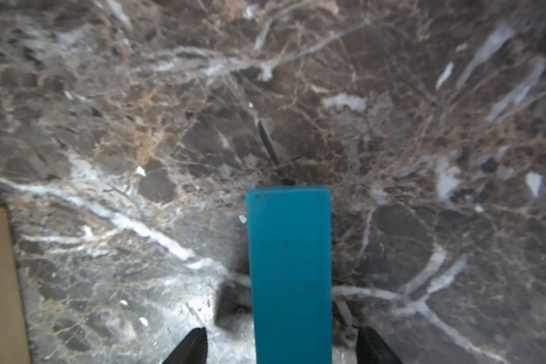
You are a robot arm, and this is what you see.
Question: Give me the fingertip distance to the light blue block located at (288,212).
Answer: Approximately 5.1 cm.

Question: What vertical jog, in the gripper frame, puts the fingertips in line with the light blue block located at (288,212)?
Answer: 5.0 cm up.

